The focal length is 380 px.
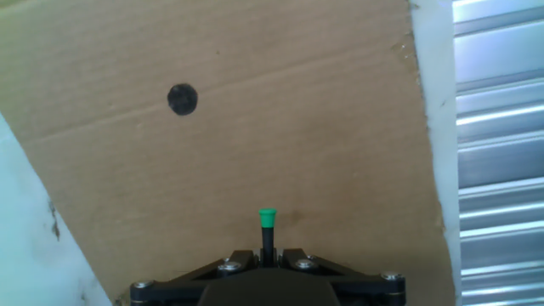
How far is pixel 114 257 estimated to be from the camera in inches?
12.83

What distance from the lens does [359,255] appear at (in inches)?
12.20

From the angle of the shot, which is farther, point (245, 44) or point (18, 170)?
point (18, 170)

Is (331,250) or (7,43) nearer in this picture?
(7,43)

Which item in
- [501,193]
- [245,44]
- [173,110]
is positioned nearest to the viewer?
[245,44]

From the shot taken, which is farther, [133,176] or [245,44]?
[133,176]

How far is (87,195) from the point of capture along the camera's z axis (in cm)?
30.4

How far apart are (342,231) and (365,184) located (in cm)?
4.5

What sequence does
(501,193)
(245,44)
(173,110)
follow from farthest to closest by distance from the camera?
(501,193)
(173,110)
(245,44)

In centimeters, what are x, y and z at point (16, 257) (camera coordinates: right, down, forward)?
(-22.8, 9.6, 34.0)

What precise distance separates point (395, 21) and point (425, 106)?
6.2 cm

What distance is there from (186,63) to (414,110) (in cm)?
15.7

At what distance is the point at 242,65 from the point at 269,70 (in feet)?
0.060

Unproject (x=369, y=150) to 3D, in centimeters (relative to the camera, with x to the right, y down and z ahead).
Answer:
(6.8, 0.1, 27.4)

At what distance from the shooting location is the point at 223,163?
28.4 centimetres

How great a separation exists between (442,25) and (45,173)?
304 millimetres

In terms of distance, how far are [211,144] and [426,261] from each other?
0.640 ft

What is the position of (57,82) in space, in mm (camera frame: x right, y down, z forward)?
(-150, -47, 267)

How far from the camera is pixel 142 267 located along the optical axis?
1.075 feet

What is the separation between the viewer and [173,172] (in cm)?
29.0

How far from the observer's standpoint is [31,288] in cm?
35.4

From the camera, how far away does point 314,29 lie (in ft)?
0.798

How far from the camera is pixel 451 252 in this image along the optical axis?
1.019 feet
